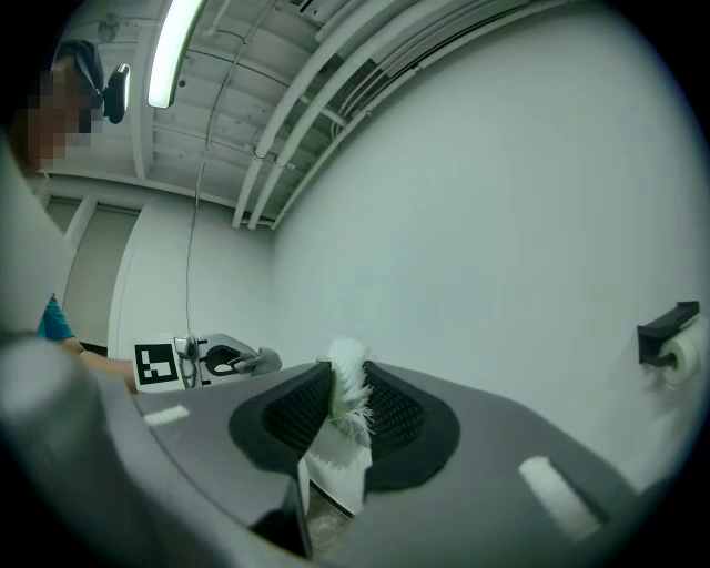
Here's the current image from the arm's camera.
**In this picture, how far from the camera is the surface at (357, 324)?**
71.0 centimetres

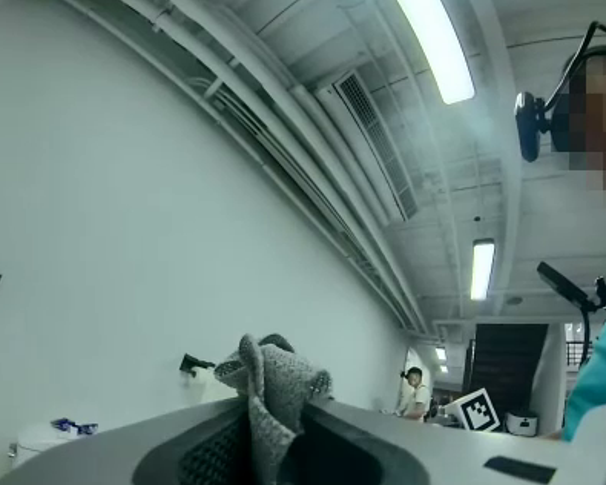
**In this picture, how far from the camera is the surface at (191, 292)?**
114.8 centimetres

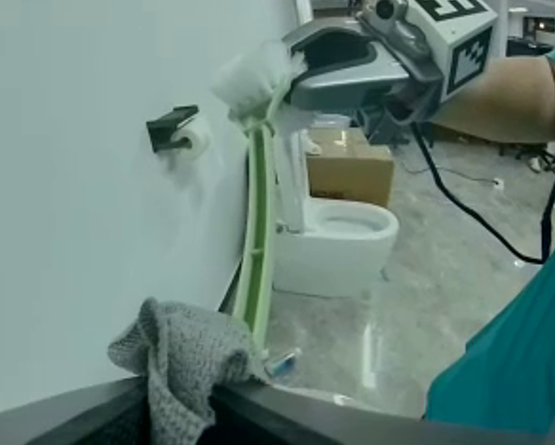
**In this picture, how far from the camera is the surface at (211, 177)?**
119.9 centimetres

